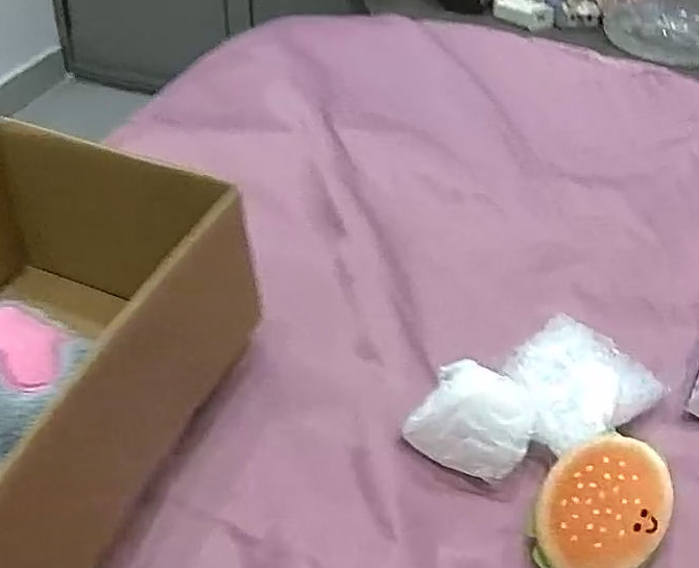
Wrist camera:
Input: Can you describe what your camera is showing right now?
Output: An open cardboard box with something grey and pink inside sits on a pinkish-purple cloth, near two white crumpled packets and a burger-shaped object with a face.
Input: which one is more distant pixel (34,517) or the cardboard box at (4,364)
Output: the cardboard box at (4,364)
Input: I'd like to know the distance between pixel (502,490) and pixel (99,82). Measure in centimeters. Roughly is fine.
Output: 146 centimeters
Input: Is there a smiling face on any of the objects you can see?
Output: Yes, one of the objects has a small smiling face on it.
Input: What's the straight distance from pixel (404,417) over to the cardboard box at (4,364), in centimeters? Roughly is fine.
Output: 16 centimeters
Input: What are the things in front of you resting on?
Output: A pinkish-purple cloth
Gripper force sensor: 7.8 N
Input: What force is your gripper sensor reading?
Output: My gripper force sensor reads 7.8 N.
